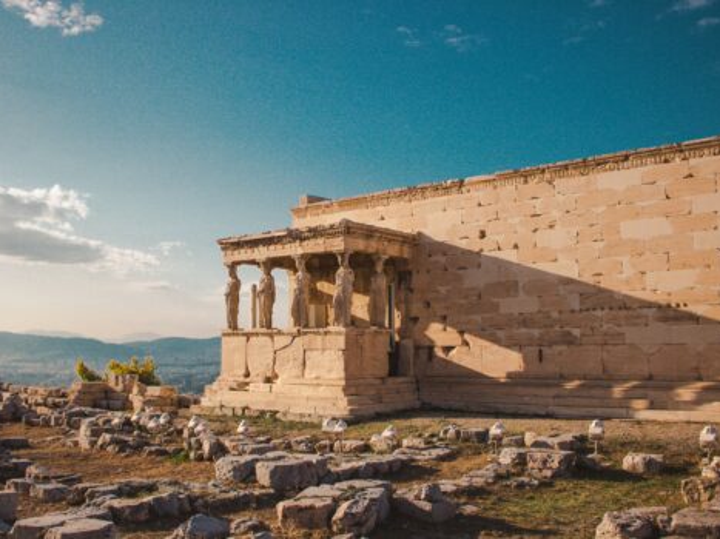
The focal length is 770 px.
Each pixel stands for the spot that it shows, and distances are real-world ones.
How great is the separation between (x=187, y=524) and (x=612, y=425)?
30.1 ft

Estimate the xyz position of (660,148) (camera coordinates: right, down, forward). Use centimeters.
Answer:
(598, -241, 1564)

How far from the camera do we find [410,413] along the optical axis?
1710 centimetres

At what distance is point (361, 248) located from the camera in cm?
1753

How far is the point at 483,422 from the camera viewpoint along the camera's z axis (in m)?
14.9

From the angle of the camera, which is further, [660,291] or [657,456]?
[660,291]

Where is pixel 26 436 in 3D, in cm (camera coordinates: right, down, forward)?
(-722, 363, 1644)

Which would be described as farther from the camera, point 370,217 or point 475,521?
point 370,217

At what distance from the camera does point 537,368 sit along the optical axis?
16995 millimetres

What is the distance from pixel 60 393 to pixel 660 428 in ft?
57.1

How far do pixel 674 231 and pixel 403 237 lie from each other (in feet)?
20.0

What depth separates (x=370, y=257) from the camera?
1887cm

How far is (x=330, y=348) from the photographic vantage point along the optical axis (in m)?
17.1

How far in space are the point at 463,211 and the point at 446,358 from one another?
11.5 ft

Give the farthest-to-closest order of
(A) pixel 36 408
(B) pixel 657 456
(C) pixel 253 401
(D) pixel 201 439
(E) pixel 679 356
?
(A) pixel 36 408, (C) pixel 253 401, (E) pixel 679 356, (D) pixel 201 439, (B) pixel 657 456

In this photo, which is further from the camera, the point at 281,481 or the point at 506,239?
the point at 506,239

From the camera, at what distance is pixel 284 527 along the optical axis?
733cm

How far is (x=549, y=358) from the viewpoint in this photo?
1680 centimetres

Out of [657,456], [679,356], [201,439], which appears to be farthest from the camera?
[679,356]

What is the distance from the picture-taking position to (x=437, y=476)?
10.00 metres

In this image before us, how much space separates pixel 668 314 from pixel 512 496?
26.4ft

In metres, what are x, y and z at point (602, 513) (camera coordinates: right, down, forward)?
(2.46, 2.49, 7.98)

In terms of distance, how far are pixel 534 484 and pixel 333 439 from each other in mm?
4993
